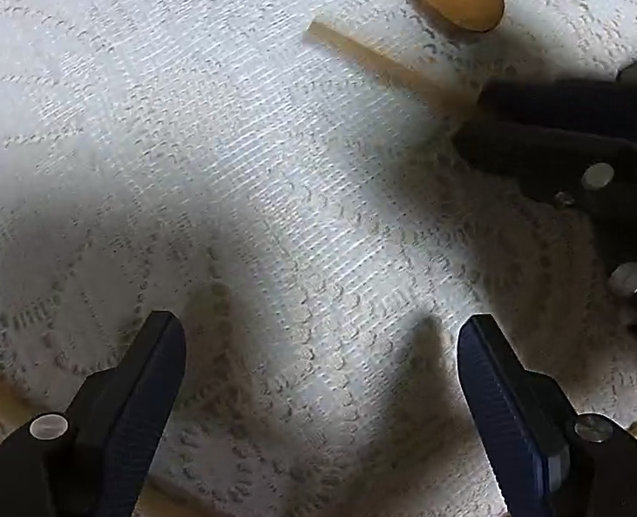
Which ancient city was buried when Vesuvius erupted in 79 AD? Pompeii (Herculaneum too)
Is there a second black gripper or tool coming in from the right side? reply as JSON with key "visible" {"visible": true}
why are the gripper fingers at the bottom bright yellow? They're not, they're dark, mostly black
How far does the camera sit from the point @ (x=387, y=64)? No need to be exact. 6 inches
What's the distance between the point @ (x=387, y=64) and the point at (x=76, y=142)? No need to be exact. 4 inches
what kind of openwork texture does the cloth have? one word Lace
